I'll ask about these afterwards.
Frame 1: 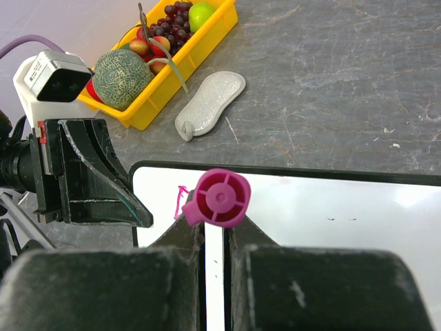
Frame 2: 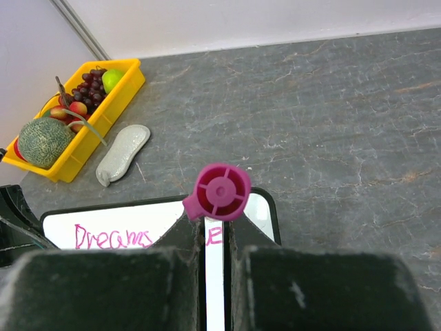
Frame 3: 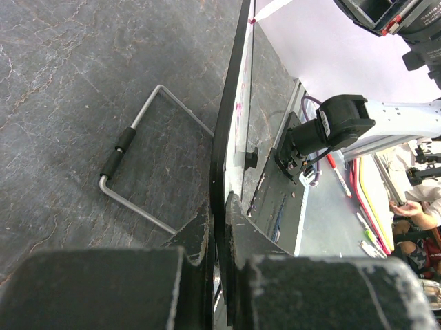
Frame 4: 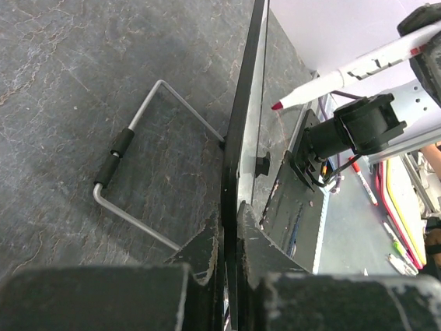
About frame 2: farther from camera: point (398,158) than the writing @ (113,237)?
Yes.
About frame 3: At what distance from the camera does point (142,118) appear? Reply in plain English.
The camera sees point (142,118) at a depth of 28.2 centimetres.
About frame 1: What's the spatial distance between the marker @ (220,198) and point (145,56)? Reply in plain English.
Straight-line distance, the marker @ (220,198) to point (145,56): 54.5 centimetres.
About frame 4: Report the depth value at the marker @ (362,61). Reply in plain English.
The marker @ (362,61) lies at roughly 13.6 centimetres from the camera.
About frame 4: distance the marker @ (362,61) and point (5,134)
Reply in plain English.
The segment joining the marker @ (362,61) and point (5,134) has a length of 21.6 centimetres.
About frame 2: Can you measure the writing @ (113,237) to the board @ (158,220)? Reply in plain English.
The vector from the writing @ (113,237) to the board @ (158,220) has a length of 6.4 centimetres.
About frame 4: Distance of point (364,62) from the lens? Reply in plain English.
The camera is separated from point (364,62) by 13.6 centimetres.
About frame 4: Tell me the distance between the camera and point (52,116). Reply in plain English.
The camera sees point (52,116) at a depth of 22.9 centimetres.
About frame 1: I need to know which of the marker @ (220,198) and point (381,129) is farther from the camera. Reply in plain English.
Between the marker @ (220,198) and point (381,129), the more distant from the lens is point (381,129).
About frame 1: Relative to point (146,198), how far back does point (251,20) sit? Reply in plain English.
How much farther point (251,20) is than point (146,198) from the camera: 35.3 centimetres.
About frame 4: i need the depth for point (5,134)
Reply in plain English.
The photo places point (5,134) at a depth of 20.3 centimetres.
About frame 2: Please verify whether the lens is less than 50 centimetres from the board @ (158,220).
Yes.
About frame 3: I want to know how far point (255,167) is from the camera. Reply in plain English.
The range from the camera to point (255,167) is 39.3 centimetres.
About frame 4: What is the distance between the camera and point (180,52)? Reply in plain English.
Point (180,52) sits 37.5 centimetres from the camera.
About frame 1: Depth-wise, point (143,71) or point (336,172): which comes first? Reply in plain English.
Of point (336,172) and point (143,71), the one nearer the lens is point (336,172).
